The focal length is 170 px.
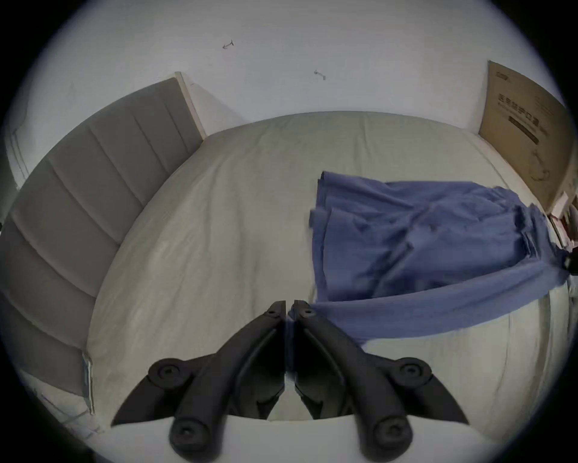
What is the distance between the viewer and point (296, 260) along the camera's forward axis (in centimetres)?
20.4

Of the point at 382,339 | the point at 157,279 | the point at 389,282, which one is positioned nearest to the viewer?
the point at 382,339

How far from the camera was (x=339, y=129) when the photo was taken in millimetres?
432

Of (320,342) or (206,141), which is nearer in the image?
(320,342)

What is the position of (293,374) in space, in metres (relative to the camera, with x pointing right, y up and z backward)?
(0.003, -0.094, -0.088)

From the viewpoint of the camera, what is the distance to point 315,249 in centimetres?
20.7

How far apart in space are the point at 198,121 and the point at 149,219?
1.913ft

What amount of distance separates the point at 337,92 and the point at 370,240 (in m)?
0.675

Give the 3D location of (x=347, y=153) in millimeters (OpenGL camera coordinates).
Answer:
(126, 170, -334)

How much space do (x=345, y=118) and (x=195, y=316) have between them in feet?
2.218

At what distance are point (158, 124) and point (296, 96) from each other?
546mm

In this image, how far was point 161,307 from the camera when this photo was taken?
0.628ft

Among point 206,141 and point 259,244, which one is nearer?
point 259,244

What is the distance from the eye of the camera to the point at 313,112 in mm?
593

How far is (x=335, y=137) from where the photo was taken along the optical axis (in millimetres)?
398

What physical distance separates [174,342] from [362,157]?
0.455 m

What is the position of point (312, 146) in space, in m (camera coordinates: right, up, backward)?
(0.056, 0.208, -0.378)

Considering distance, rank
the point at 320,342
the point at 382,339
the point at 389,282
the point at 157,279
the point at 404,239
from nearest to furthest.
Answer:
the point at 320,342, the point at 382,339, the point at 389,282, the point at 404,239, the point at 157,279

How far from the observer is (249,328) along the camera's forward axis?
7.6 centimetres

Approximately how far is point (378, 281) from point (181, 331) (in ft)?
0.803

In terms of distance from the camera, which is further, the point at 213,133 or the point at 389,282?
the point at 213,133

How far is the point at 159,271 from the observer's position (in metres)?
0.233

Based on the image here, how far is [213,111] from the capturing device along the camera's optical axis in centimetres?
62.5
